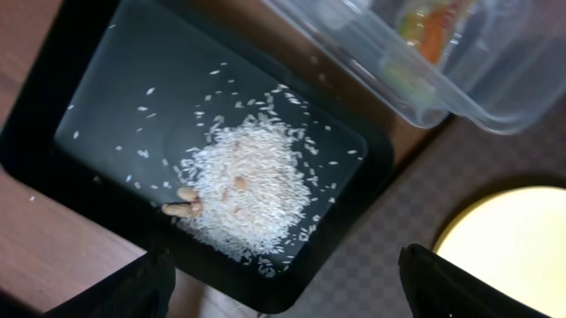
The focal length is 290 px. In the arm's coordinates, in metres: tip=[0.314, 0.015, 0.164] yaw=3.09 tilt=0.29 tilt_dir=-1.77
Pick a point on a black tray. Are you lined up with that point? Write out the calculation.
Black tray: at (157, 49)
Spot straight below the gripper: (275, 166)
Gap right in the picture ≈ -0.101 m
Gap up in the picture ≈ 0.100 m
Picture right, in the arm's axes = (cos(yaw), sin(yaw)) = (cos(3.09), sin(3.09)) = (-0.999, 0.052)
Picture up, in the arm's axes = (-sin(yaw), cos(yaw)) = (-0.052, -0.999)
Move = gap right * picture right + gap up * picture up = -0.101 * (-0.999, 0.052) + 0.100 * (-0.052, -0.999) = (0.096, -0.105) m
New position = tip + move = (0.314, 0.015) + (0.096, -0.105) = (0.410, -0.090) m
Length of the move = sqrt(0.096^2 + (-0.105)^2) = 0.142 m
Lined up (within 0.02 m)? 0.142 >= 0.02, so no
